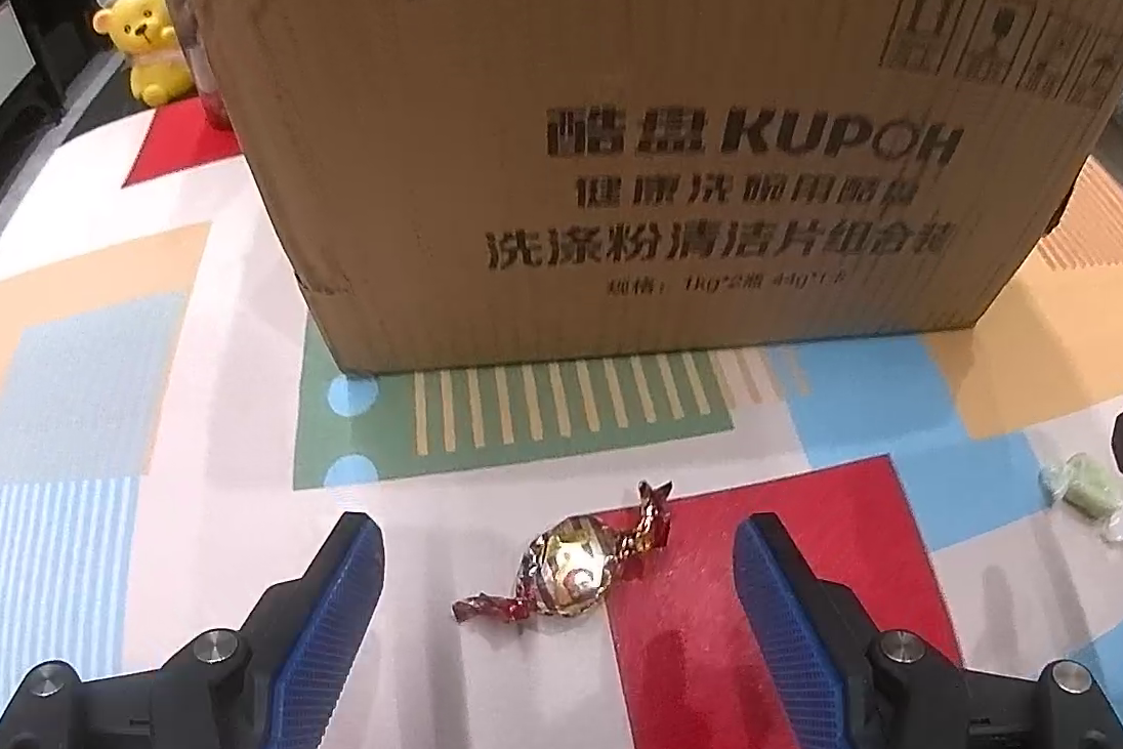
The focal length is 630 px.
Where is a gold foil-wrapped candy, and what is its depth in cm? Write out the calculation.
Position in the image: (574, 562)
Edge pixels: (547, 531), (601, 598)
Span in the image = √((601 - 547)² + (598 - 531)²) = 86 px
Actual span ≈ 2.1 cm
Distance from the camera = focal length · actual span / span in the image = 630 · 2.1 / 86 = 15.4 cm
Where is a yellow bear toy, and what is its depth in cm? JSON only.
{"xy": [135, 21], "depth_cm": 28.1}
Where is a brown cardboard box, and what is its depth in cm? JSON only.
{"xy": [563, 76], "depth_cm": 11.5}
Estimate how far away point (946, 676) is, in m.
0.065
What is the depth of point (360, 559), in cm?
10.6
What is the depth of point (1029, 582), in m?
0.149
